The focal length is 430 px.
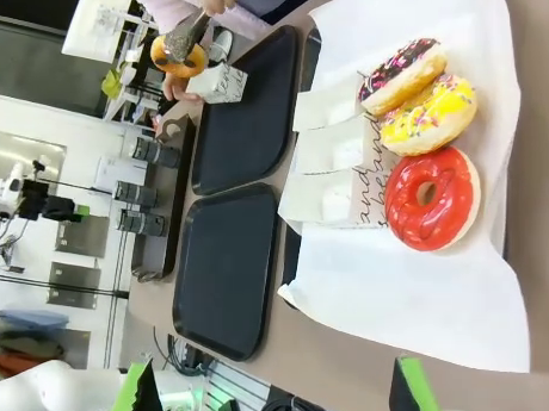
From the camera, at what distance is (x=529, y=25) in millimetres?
324

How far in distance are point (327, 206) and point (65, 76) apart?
4.22 metres

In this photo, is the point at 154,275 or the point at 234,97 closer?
the point at 234,97

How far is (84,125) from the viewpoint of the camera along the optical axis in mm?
3875

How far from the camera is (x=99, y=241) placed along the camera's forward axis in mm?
3891

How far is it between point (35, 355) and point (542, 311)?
13.937ft

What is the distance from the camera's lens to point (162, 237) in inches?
39.23

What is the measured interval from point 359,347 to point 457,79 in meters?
0.28

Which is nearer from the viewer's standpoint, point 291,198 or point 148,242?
point 291,198

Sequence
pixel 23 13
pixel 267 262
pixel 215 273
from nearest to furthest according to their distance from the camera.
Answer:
pixel 267 262 → pixel 215 273 → pixel 23 13

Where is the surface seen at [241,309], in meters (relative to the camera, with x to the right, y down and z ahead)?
(-0.049, 0.155, 0.631)

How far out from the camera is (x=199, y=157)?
2.946ft

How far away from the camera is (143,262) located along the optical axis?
108.2 centimetres

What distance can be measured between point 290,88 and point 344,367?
0.41 m

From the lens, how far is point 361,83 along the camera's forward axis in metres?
0.43

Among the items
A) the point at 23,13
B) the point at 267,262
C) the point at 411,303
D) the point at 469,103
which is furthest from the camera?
the point at 23,13

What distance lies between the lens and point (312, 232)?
1.652 ft

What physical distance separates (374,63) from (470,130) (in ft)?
0.56

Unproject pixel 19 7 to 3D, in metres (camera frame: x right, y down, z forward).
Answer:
(-2.564, -2.094, 3.571)

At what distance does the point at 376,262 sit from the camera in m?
0.42

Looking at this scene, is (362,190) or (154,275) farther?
(154,275)

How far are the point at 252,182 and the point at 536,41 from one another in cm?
47.4

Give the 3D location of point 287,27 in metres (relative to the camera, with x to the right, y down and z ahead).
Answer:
(0.022, -0.298, 0.683)
